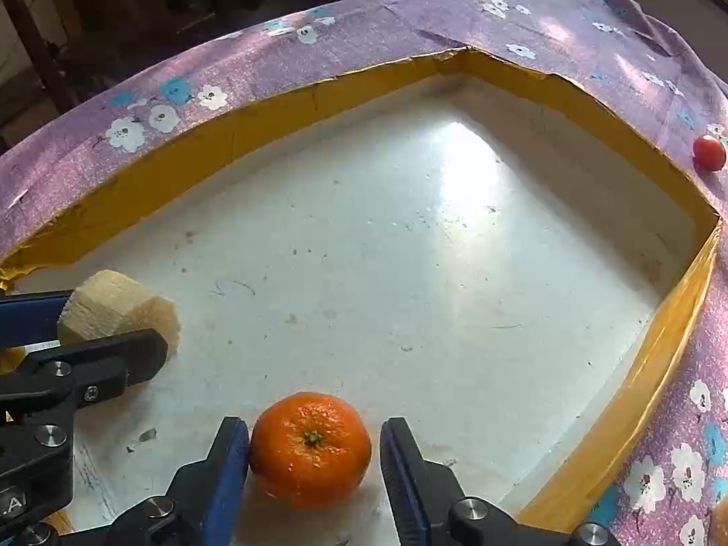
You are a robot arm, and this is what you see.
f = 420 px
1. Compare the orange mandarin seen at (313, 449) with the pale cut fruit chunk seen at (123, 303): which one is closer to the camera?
Should be the orange mandarin.
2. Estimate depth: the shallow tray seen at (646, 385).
Somewhere near 0.098m.
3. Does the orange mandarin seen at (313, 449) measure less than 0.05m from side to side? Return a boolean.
True
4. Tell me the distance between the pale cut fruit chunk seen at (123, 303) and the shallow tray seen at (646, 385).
Just about 0.174m.
